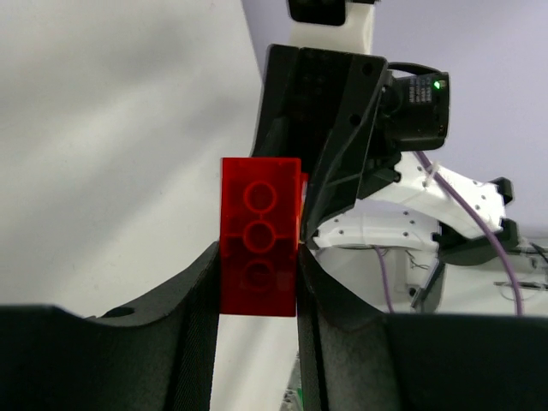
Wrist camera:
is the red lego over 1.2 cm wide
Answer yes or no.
yes
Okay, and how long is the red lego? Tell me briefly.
Probably 6.2 cm.
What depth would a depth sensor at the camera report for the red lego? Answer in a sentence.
It's roughly 13.1 cm from the lens.
